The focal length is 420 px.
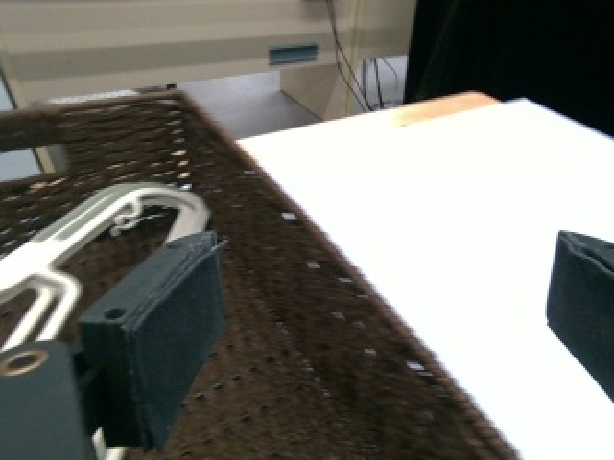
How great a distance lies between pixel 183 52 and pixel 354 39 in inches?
26.27

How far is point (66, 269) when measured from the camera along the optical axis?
1.081 ft

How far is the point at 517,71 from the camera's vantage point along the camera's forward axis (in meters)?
1.207

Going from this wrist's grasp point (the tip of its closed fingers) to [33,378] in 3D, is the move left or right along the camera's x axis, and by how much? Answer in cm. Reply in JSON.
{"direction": "left", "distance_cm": 5.8}

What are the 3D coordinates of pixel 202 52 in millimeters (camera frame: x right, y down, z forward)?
(-341, -586, 1394)

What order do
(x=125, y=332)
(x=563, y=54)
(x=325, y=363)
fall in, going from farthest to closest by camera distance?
(x=563, y=54)
(x=325, y=363)
(x=125, y=332)

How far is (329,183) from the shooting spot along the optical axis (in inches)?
18.08

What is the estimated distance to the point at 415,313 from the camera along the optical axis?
0.320 m

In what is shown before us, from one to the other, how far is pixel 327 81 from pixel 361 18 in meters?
0.326

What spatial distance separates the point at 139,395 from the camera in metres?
0.067

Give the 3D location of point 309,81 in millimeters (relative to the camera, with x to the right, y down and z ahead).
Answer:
(18, -703, 1965)

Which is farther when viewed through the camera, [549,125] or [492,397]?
[549,125]

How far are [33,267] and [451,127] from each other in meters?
0.532

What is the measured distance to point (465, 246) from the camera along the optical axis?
1.266 feet

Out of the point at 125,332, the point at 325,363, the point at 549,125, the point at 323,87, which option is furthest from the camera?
the point at 323,87

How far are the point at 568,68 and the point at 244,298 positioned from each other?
3.799ft

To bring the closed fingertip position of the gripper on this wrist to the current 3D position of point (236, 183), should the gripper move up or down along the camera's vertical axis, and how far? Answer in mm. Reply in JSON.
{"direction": "up", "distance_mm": 37}

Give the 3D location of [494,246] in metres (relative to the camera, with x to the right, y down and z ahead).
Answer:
(0.181, 0.016, 0.388)

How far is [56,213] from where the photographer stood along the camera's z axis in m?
0.335

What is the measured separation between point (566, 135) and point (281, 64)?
1.174m

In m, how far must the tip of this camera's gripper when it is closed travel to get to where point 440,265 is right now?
0.273

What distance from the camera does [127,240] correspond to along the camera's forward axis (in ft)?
1.179

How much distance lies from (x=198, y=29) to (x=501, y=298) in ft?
4.352

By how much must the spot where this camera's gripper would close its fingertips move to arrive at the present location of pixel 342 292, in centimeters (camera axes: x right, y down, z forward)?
(-0.3, 2.3, 8.1)

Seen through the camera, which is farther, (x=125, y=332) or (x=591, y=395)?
(x=591, y=395)

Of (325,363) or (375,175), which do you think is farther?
(375,175)

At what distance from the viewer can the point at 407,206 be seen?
17.00 inches
